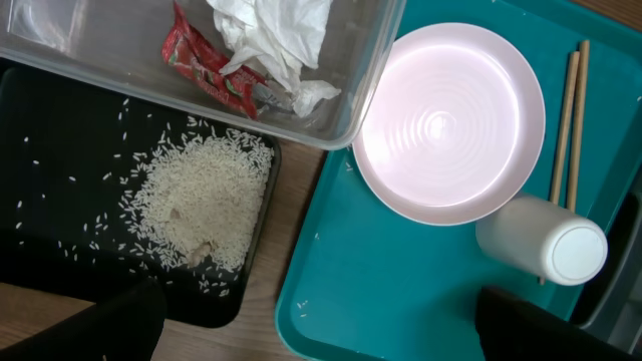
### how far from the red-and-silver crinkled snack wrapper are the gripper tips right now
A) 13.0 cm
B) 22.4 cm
B

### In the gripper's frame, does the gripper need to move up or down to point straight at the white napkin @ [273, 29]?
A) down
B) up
B

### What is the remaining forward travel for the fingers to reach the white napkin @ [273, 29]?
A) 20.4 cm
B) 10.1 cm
A

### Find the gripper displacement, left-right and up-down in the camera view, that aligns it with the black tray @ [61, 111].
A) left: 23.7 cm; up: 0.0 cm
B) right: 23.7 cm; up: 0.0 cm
A

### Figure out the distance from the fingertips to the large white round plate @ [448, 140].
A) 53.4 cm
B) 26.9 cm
B

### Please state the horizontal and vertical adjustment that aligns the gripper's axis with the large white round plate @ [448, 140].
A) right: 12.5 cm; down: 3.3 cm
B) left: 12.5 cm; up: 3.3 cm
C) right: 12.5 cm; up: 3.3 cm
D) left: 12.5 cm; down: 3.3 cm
A

